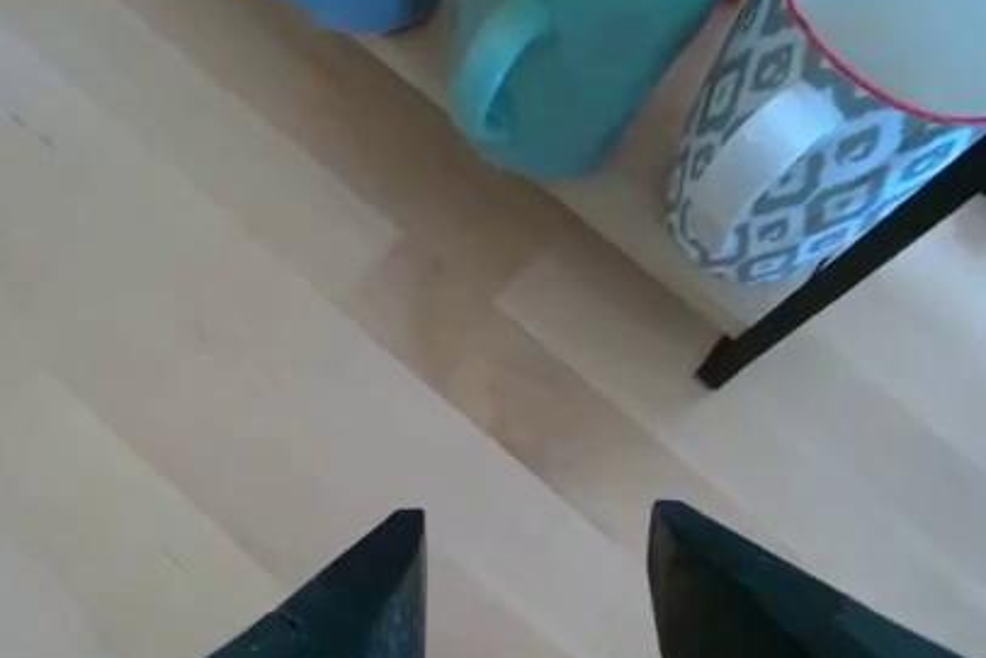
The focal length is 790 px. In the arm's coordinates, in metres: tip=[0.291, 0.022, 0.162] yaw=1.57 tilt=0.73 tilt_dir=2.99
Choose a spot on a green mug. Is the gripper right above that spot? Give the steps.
Green mug: pixel (571, 40)
Going straight down, the gripper lands at: (428, 642)
Gap right in the picture ≈ 0.031 m
Gap up in the picture ≈ 0.165 m
Picture right, in the arm's axes = (cos(yaw), sin(yaw)) = (cos(1.57), sin(1.57)) = (0.001, 1.000)
Picture up, in the arm's axes = (-sin(yaw), cos(yaw)) = (-1.000, 0.001)
Move = gap right · picture right + gap up · picture up = 0.031 · (0.001, 1.000) + 0.165 · (-1.000, 0.001) = (-0.165, 0.031) m
Goal = tip + move = (0.291, 0.022) + (-0.165, 0.031) = (0.126, 0.053) m
Length of the move = √((-0.165)² + 0.031²) = 0.168 m
Lined up (within 0.02 m)? 0.168 ≥ 0.02, so no
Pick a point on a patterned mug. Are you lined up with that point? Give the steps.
Patterned mug: pixel (880, 64)
Going straight down, the gripper lands at: (428, 642)
Gap right in the picture ≈ 0.106 m
Gap up in the picture ≈ 0.138 m
Picture right, in the arm's axes = (cos(yaw), sin(yaw)) = (cos(1.57), sin(1.57)) = (0.001, 1.000)
Picture up, in the arm's axes = (-sin(yaw), cos(yaw)) = (-1.000, 0.001)
Move = gap right · picture right + gap up · picture up = 0.106 · (0.001, 1.000) + 0.138 · (-1.000, 0.001) = (-0.138, 0.106) m
Goal = tip + move = (0.291, 0.022) + (-0.138, 0.106) = (0.153, 0.128) m
Length of the move = √((-0.138)² + 0.106²) = 0.174 m
Lined up (within 0.02 m)? 0.174 ≥ 0.02, so no
